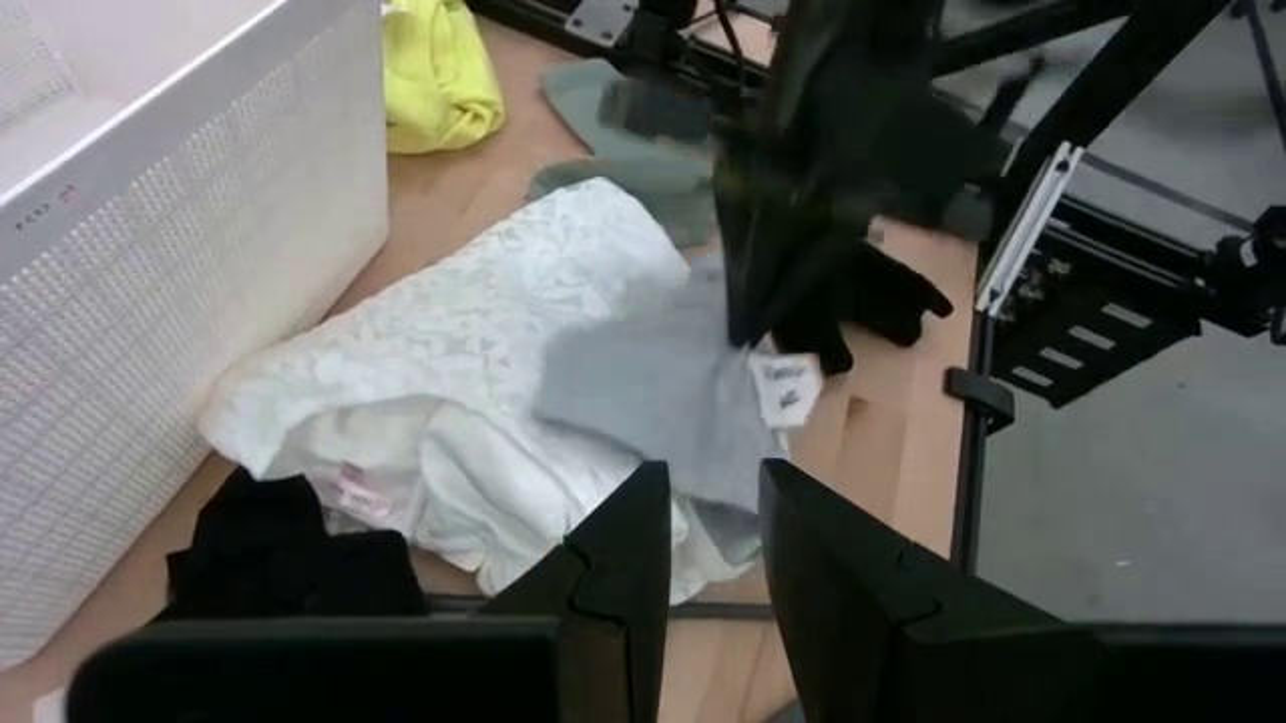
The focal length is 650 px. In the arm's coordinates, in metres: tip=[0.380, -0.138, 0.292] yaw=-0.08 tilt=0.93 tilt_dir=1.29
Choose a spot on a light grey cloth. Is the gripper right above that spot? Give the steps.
Light grey cloth: at (650, 384)
Spot straight below the gripper: (525, 682)
Gap right in the picture ≈ 0.032 m
Gap up in the picture ≈ 0.113 m
Picture right, in the arm's axes = (cos(yaw), sin(yaw)) = (cos(-0.08), sin(-0.08)) = (0.997, -0.080)
Picture up, in the arm's axes = (-sin(yaw), cos(yaw)) = (0.080, 0.997)
Move = gap right * picture right + gap up * picture up = 0.032 * (0.997, -0.080) + 0.113 * (0.080, 0.997) = (0.041, 0.110) m
New position = tip + move = (0.380, -0.138) + (0.041, 0.110) = (0.421, -0.028) m
Distance to move = sqrt(0.041^2 + 0.110^2) = 0.117 m
Lined up (within 0.02 m)? 0.117 >= 0.02, so no
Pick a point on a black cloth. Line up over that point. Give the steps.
Black cloth: at (266, 569)
Spot straight below the gripper: (525, 682)
Gap right in the picture ≈ -0.133 m
Gap up in the picture ≈ 0.040 m
Picture right, in the arm's axes = (cos(yaw), sin(yaw)) = (cos(-0.08), sin(-0.08)) = (0.997, -0.080)
Picture up, in the arm's axes = (-sin(yaw), cos(yaw)) = (0.080, 0.997)
Move = gap right * picture right + gap up * picture up = -0.133 * (0.997, -0.080) + 0.040 * (0.080, 0.997) = (-0.129, 0.051) m
New position = tip + move = (0.380, -0.138) + (-0.129, 0.051) = (0.251, -0.087) m
Distance to move = sqrt((-0.129)^2 + 0.051^2) = 0.139 m
Lined up already (within 0.02 m)? 0.139 >= 0.02, so no
